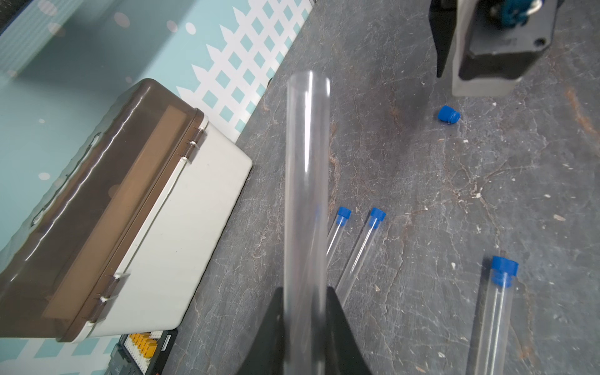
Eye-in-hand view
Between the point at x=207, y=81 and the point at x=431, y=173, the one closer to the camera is the point at x=431, y=173.
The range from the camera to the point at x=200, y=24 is 48 centimetres.
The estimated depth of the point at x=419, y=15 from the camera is 38 centimetres.
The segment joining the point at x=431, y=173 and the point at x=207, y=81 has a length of 52 centimetres.
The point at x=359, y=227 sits 26 centimetres from the camera.
